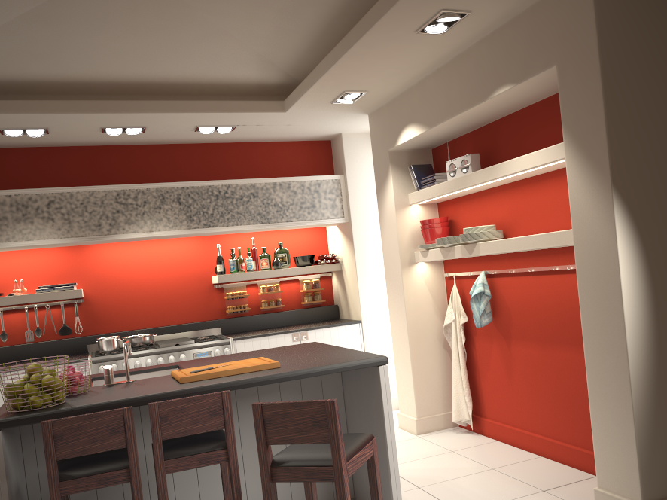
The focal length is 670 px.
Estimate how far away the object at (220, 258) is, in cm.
706.6
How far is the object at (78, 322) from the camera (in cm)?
672.6
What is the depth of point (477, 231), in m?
5.226
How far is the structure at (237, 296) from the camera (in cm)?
731.3
